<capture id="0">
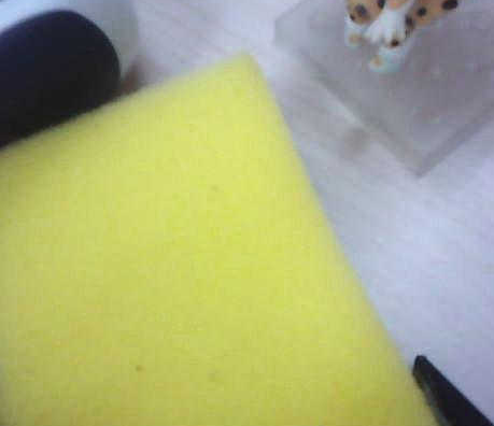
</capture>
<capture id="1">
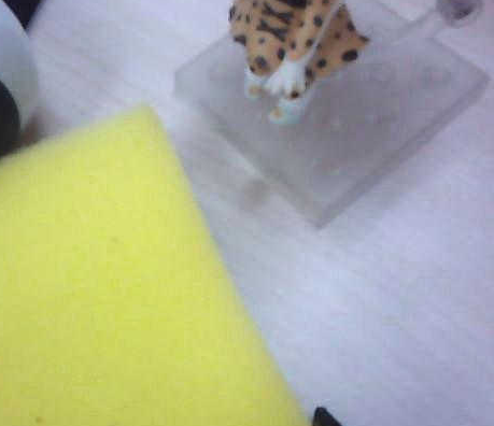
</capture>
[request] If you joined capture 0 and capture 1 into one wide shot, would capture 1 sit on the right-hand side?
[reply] yes
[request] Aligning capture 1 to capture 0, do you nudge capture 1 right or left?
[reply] right
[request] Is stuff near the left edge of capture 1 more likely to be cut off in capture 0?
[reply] no
